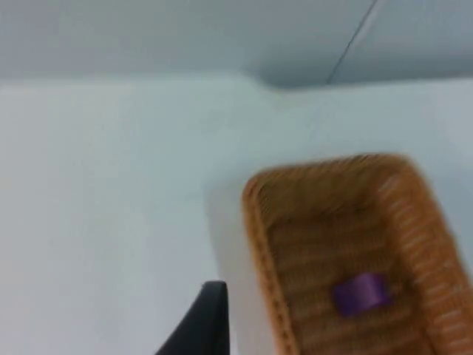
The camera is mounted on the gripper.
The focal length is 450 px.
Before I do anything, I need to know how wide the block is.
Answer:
Around 31 mm.
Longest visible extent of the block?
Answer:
Around 54 mm.
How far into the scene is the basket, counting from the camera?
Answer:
Around 483 mm.
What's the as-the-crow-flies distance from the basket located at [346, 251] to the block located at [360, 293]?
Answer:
Around 52 mm.
